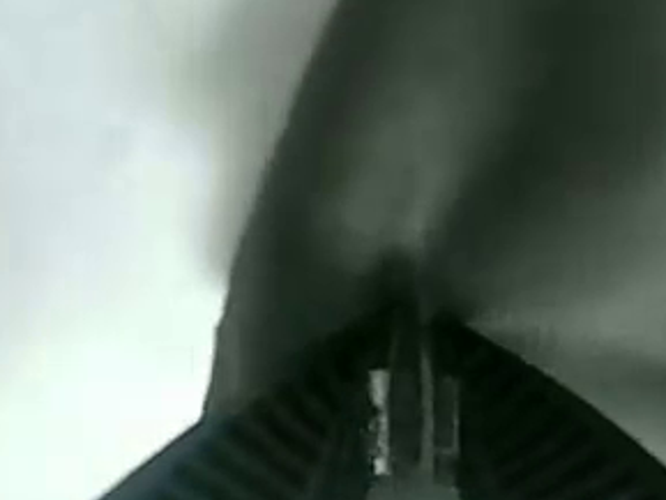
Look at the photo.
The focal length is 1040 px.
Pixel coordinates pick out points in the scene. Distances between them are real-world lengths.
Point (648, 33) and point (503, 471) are 2.1 inches apart.
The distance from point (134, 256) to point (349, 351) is 1.4 inches.
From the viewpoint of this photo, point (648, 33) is 4.5 inches away.
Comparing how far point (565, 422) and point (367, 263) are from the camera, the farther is point (367, 263).
